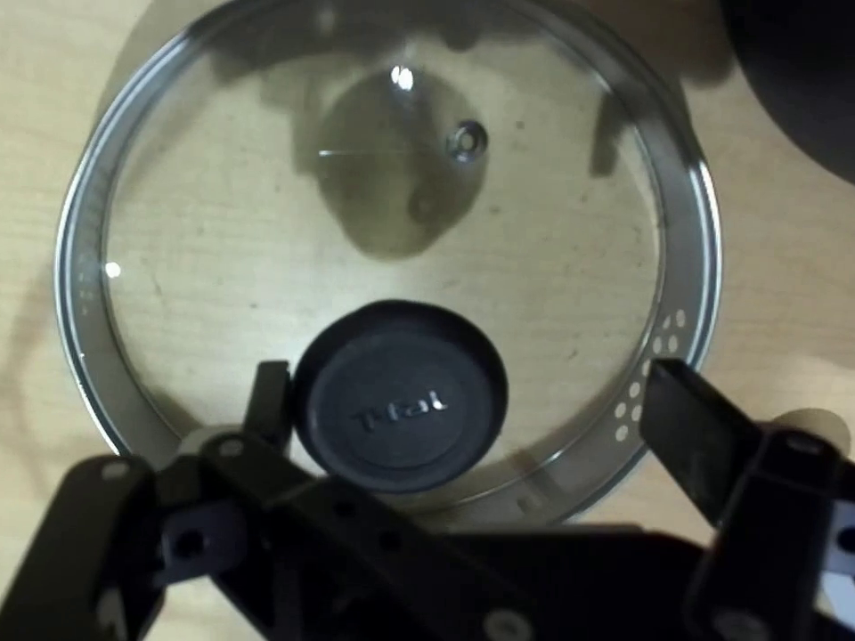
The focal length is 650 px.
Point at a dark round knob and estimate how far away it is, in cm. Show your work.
Position in the image: (400, 372)
Edges: (400, 301), (400, 492)
Size in the image = 492 - 301 = 191 px
Actual size ≈ 4.8 cm
Depth = focal length · actual size / size in the image = 650 · 4.8 / 191 = 16.3 cm
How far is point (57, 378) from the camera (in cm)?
24.7
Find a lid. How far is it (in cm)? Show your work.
Position in the image: (360, 152)
Edges: (61, 236), (716, 269)
Size in the image = √((716 - 61)² + (269 - 236)²) = 656 px
Actual size ≈ 19.7 cm
Depth = focal length · actual size / size in the image = 650 · 19.7 / 656 = 19.5 cm
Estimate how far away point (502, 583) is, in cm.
7.5
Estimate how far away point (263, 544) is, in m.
0.099
